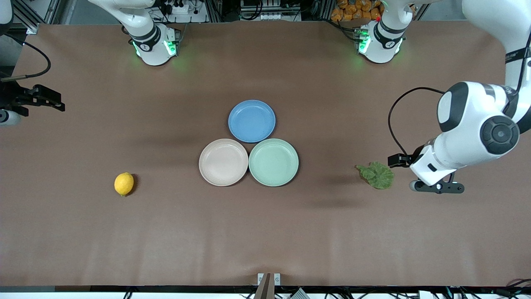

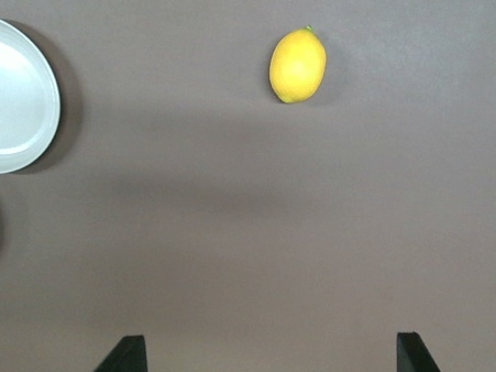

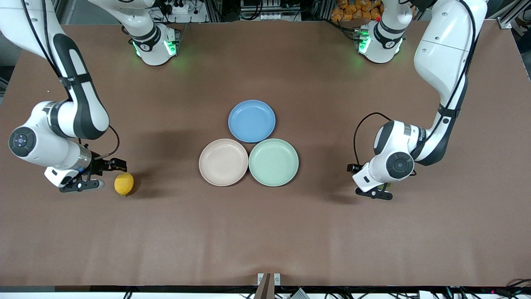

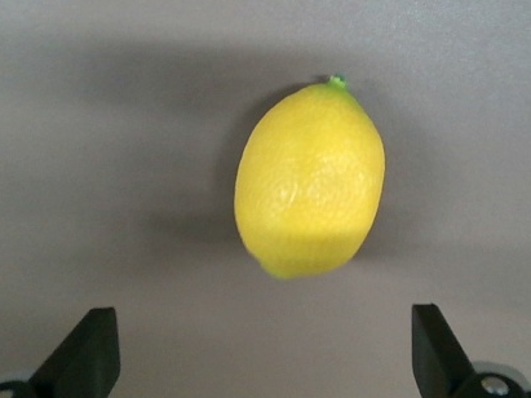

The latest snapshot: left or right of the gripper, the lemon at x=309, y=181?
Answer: Right
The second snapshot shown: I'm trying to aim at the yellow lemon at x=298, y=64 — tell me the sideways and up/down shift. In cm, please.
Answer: Right 1.2cm, up 15.9cm
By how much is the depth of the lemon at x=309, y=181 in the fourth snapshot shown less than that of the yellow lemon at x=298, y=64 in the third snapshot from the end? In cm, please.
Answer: 28.0cm
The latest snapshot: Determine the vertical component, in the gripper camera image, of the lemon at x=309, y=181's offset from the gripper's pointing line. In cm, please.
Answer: Up 3.3cm
